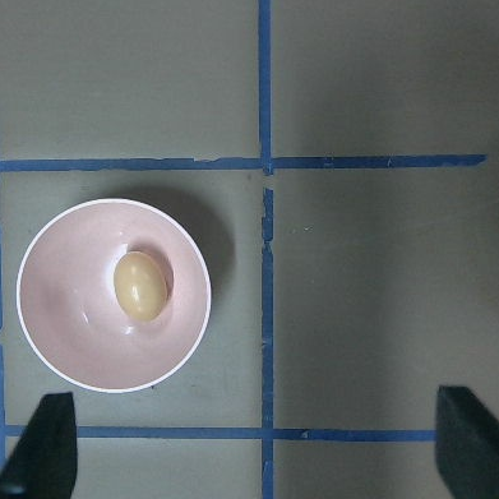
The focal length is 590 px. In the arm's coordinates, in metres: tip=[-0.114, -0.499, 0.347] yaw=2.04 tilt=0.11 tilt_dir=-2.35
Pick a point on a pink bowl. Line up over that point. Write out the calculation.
Pink bowl: at (78, 329)
Going straight down, the gripper lands at: (237, 257)
Gap right in the image ≈ -0.134 m
Gap up in the image ≈ -0.055 m
Image right, in the arm's axes = (cos(yaw), sin(yaw)) = (cos(2.04), sin(2.04)) = (-0.452, 0.892)
Image up, in the arm's axes = (-sin(yaw), cos(yaw)) = (-0.892, -0.452)
Move = gap right * image right + gap up * image up = -0.134 * (-0.452, 0.892) + (-0.055) * (-0.892, -0.452) = (0.110, -0.095) m
Goal = tip + move = (-0.114, -0.499) + (0.110, -0.095) = (-0.004, -0.594) m
Distance to move = sqrt(0.110^2 + (-0.095)^2) = 0.145 m
Lined up before moving (within 0.02 m)? 0.145 >= 0.02, so no
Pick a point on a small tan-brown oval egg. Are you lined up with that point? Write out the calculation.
Small tan-brown oval egg: at (141, 287)
Going straight down, the gripper lands at: (237, 257)
Gap right in the image ≈ -0.080 m
Gap up in the image ≈ -0.019 m
Image right, in the arm's axes = (cos(yaw), sin(yaw)) = (cos(2.04), sin(2.04)) = (-0.452, 0.892)
Image up, in the arm's axes = (-sin(yaw), cos(yaw)) = (-0.892, -0.452)
Move = gap right * image right + gap up * image up = -0.080 * (-0.452, 0.892) + (-0.019) * (-0.892, -0.452) = (0.053, -0.063) m
Goal = tip + move = (-0.114, -0.499) + (0.053, -0.063) = (-0.061, -0.562) m
Distance to move = sqrt(0.053^2 + (-0.063)^2) = 0.082 m
Lined up (within 0.02 m)? 0.082 >= 0.02, so no
